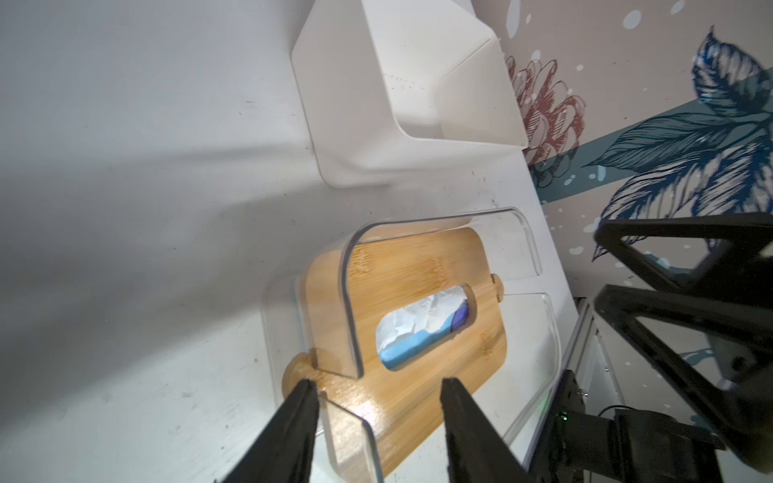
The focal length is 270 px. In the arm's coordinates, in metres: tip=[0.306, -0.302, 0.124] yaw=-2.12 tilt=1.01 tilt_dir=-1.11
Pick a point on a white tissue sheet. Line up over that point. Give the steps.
White tissue sheet: pixel (425, 316)
Going straight down, the gripper lands at: (277, 366)
Gap right in the image ≈ 0.076 m
Gap up in the image ≈ 0.028 m
Image right, in the arm's axes = (cos(yaw), sin(yaw)) = (cos(-2.12), sin(-2.12)) = (-0.522, -0.853)
Image up, in the arm's axes = (-sin(yaw), cos(yaw)) = (0.853, -0.522)
Move = gap right · image right + gap up · image up = 0.076 · (-0.522, -0.853) + 0.028 · (0.853, -0.522) = (-0.016, -0.079) m
Goal = tip + move = (0.306, -0.302) + (-0.016, -0.079) = (0.290, -0.381) m
Distance to move = √((-0.016)² + (-0.079)²) = 0.081 m
Lined up already (within 0.02 m)? 0.081 ≥ 0.02, so no
